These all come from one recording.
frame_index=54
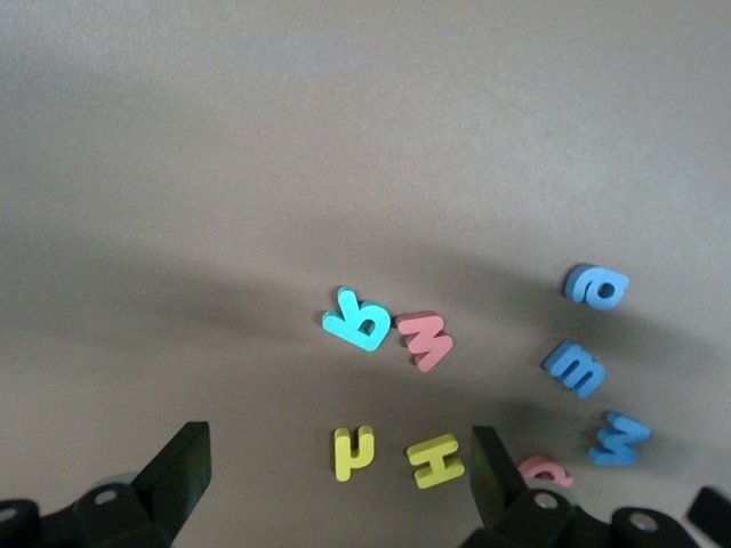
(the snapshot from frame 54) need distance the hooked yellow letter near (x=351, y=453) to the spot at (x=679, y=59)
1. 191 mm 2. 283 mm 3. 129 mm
2
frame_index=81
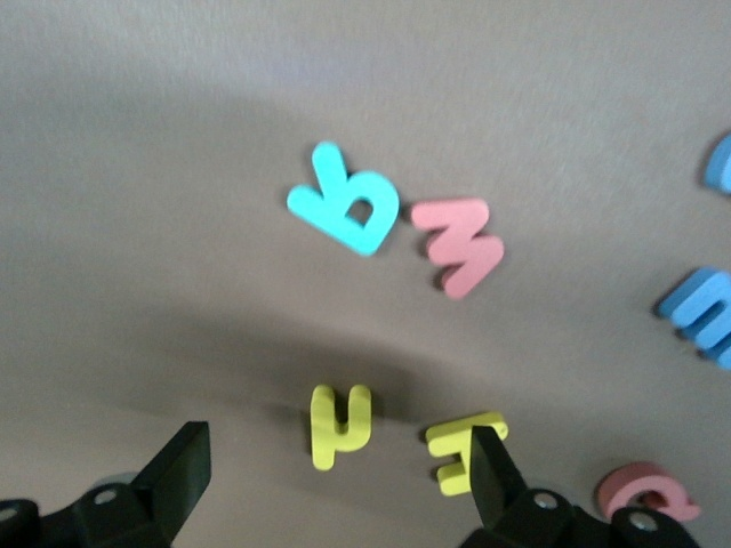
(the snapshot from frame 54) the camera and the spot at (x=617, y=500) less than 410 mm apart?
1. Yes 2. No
1
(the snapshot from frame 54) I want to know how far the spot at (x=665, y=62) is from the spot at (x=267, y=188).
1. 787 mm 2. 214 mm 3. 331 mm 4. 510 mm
2
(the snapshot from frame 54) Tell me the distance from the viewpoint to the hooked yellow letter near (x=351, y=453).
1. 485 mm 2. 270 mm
2
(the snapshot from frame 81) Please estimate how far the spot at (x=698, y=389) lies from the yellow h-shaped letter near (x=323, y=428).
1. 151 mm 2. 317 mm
1
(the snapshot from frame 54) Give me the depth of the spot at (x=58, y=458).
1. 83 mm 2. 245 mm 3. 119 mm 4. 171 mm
2
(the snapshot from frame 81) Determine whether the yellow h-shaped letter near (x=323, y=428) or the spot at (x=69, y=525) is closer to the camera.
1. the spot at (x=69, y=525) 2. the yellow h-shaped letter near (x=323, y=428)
1
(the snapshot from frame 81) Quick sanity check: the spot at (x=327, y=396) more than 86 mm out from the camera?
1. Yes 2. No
1
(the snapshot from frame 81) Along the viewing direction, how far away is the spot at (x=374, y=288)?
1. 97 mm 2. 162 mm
2
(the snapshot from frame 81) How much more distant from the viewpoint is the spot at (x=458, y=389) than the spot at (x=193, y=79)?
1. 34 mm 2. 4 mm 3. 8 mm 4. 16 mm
1
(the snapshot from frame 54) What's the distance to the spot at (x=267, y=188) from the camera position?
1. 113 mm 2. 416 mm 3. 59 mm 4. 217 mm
4
